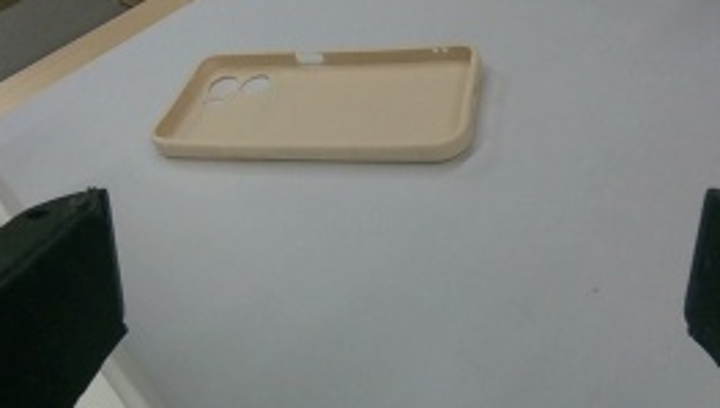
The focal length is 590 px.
How far are pixel x=548, y=17 and pixel x=431, y=9 from each other? (in millimeters) -> 72
Depth ordering question: pixel x=480, y=78 in front of pixel x=113, y=53 relative to the camera? Answer yes or no. -> Yes.
Is pixel x=206, y=261 nearer to the point the photo was taken from than pixel x=91, y=6? Answer yes or no. -> Yes.
Find the real distance, not the image one, between pixel x=420, y=256 and pixel x=91, y=6. (in millimeters) -> 2334
Is pixel x=548, y=17 less than 190 mm from the camera? Answer yes or no. -> No.
Does pixel x=420, y=256 appear deeper in the image than pixel x=431, y=9? Answer yes or no. -> No.
